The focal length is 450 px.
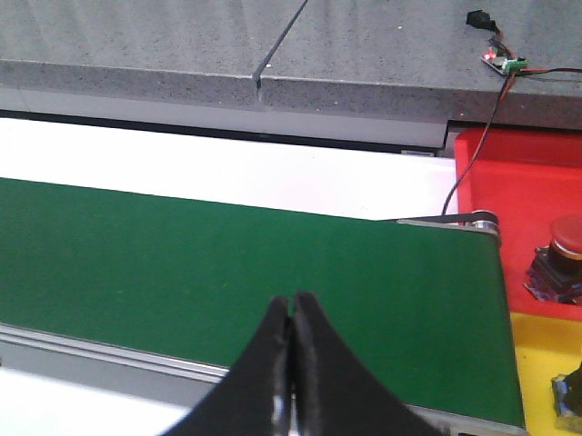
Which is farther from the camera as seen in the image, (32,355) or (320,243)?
(32,355)

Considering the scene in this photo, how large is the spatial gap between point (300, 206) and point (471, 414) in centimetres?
28.3

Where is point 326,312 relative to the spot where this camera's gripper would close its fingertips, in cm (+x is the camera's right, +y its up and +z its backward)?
(2.3, -4.0, -19.0)

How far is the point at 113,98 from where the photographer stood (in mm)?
605

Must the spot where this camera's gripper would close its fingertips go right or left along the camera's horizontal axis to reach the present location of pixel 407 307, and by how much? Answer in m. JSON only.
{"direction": "right", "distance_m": 0.078}

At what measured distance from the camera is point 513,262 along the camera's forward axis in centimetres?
41.8

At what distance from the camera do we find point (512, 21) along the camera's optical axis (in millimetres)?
600

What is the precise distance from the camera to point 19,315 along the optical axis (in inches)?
12.63

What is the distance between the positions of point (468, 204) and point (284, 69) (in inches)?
10.13

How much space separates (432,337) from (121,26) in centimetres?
60.7

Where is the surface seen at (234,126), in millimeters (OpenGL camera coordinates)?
(-72, 108, -596)

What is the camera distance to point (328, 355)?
83 mm

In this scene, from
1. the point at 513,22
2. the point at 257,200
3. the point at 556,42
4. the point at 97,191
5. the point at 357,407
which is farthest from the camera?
the point at 513,22

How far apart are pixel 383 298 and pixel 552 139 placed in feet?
1.047

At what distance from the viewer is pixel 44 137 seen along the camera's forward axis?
62.6 centimetres

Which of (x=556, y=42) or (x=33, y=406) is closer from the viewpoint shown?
(x=33, y=406)

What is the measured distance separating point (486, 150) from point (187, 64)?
1.212 ft

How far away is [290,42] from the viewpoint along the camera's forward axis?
587mm

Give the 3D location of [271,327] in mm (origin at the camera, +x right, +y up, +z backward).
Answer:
(-4, -25, -95)

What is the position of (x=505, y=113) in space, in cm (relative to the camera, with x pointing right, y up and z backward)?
(23.0, 9.9, -47.9)

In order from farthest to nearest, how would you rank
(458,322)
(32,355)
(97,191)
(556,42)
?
(556,42), (97,191), (32,355), (458,322)

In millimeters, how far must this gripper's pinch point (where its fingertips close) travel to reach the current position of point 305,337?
26

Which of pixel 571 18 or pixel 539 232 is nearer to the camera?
pixel 539 232

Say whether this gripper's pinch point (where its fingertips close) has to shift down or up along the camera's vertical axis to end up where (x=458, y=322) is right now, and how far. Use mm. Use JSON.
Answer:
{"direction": "down", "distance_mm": 44}

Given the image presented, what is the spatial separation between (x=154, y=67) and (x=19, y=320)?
34.1 centimetres

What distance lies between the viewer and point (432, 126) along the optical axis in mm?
527

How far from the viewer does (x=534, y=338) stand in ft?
1.144
